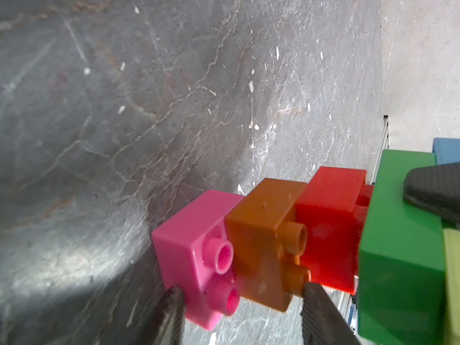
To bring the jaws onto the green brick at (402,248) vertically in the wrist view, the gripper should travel 0.036 m up.
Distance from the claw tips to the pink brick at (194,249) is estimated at 0.031 m.
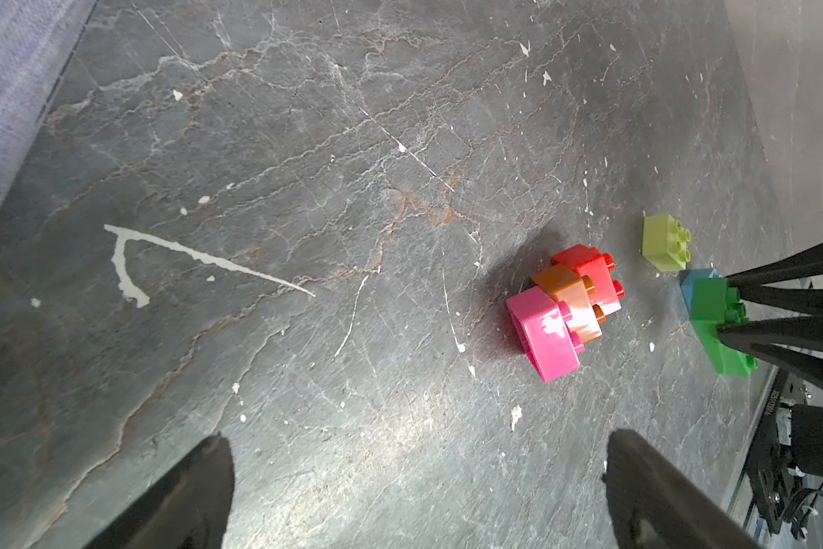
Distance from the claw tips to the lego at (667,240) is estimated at 0.299 m.
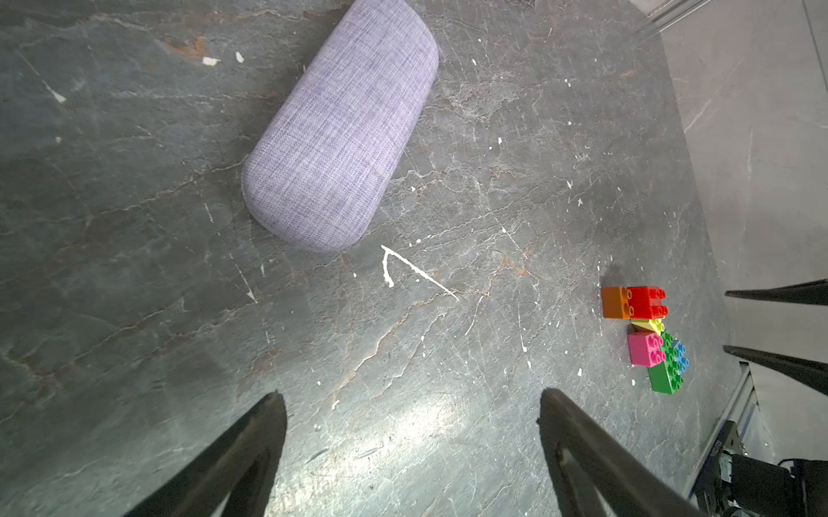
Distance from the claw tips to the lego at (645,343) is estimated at 0.351 m.
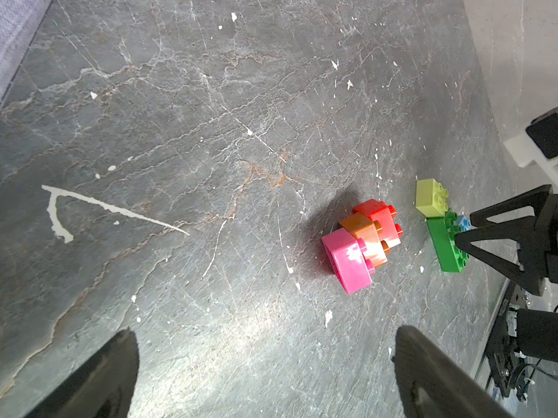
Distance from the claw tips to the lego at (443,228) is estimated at 0.320 m.
